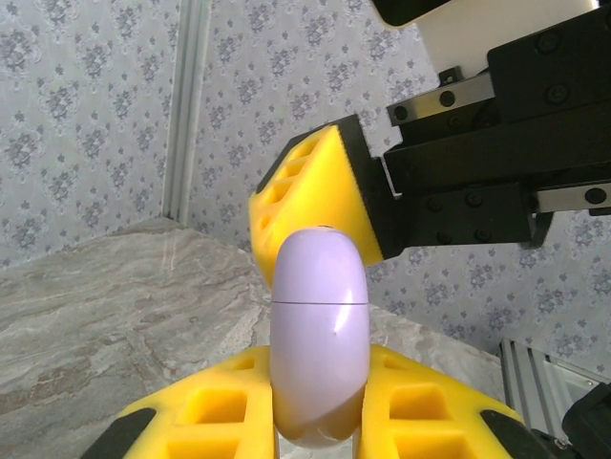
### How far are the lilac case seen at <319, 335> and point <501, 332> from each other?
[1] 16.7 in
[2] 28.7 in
[2]

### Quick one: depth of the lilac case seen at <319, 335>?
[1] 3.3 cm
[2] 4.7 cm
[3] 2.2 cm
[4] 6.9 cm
[4]

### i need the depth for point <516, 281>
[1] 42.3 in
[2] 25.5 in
[2]

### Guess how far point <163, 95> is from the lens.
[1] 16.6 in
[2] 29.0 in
[2]

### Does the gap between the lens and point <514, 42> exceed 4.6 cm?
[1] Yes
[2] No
[1]

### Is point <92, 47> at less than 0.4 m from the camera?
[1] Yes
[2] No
[2]

